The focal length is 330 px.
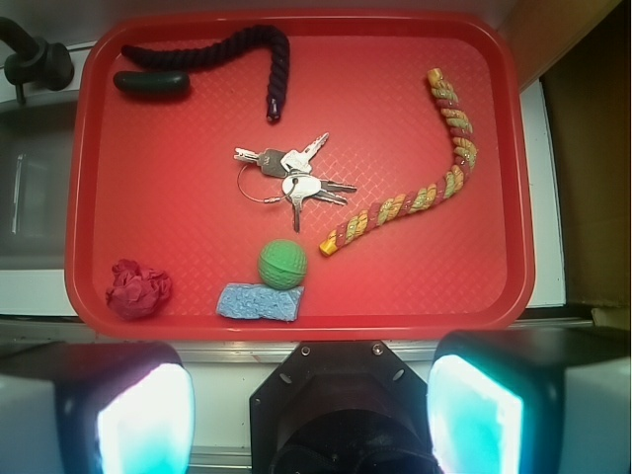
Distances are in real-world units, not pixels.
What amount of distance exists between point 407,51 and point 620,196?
0.730 ft

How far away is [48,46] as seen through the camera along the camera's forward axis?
287 millimetres

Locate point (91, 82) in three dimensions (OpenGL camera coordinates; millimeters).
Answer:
(-203, 155, -299)

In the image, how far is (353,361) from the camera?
257 mm

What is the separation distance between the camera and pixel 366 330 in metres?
0.271

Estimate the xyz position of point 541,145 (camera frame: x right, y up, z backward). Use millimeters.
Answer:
(231, 92, -295)

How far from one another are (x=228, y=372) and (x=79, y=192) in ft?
0.700

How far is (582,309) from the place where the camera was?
275mm

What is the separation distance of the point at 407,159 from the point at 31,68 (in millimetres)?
370

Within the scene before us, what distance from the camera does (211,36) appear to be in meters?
0.309

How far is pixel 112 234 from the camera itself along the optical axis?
0.299 m

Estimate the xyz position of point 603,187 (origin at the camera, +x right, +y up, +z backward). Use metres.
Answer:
(0.249, 0.045, -0.244)

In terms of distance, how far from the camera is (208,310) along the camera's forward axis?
0.951ft

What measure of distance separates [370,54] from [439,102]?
0.266 feet

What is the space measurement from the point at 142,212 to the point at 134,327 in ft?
0.341

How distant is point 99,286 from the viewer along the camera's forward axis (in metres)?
0.295

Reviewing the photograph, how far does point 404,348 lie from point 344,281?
78 mm

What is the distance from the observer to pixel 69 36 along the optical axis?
0.311m
